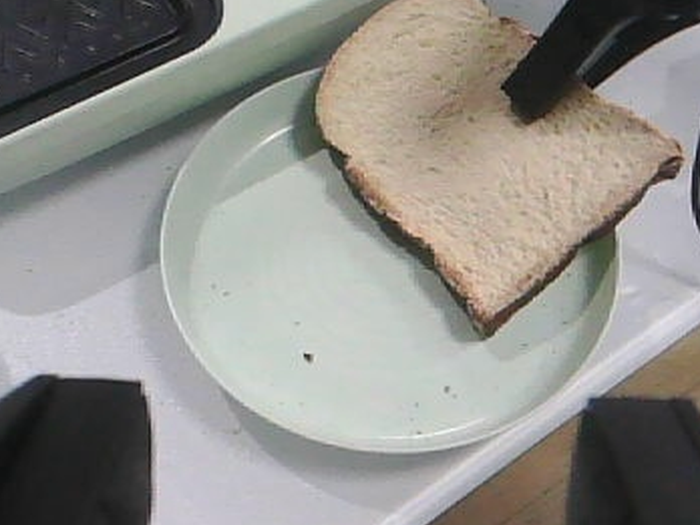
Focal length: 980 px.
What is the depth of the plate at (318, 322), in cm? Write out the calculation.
True span ≈ 17.4 cm
Opposite edges: (175, 179), (554, 392)
Span in the image = sqrt((554 - 175)^2 + (392 - 179)^2) = 435 px
Depth = focal length * true span / span in the image = 980 * 17.4 / 435 = 39.2 cm
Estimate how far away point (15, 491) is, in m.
0.09
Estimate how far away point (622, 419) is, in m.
0.10
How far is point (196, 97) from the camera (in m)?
0.42
